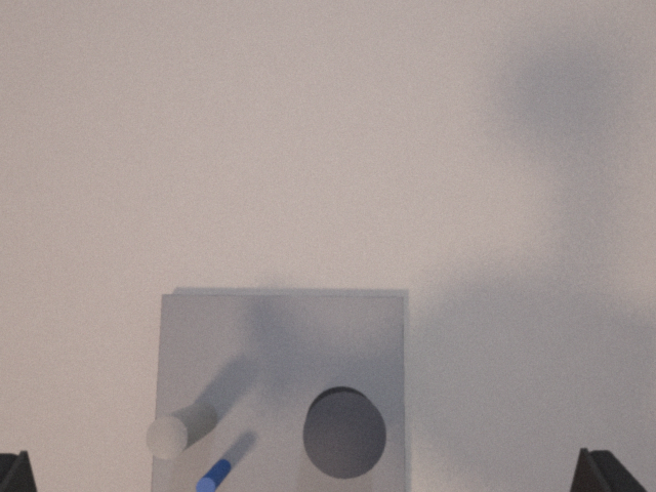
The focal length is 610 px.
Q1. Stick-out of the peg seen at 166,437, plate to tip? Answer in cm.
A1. 4.6

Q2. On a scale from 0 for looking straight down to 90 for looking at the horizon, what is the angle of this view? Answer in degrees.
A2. 10

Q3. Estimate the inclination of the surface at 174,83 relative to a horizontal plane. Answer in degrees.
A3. 0

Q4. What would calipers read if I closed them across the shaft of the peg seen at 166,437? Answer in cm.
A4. 1.1

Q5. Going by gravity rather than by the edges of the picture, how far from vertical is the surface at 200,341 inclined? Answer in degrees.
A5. 90

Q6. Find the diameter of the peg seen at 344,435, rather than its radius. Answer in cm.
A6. 2.4

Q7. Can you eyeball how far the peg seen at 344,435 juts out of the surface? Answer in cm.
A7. 3.0

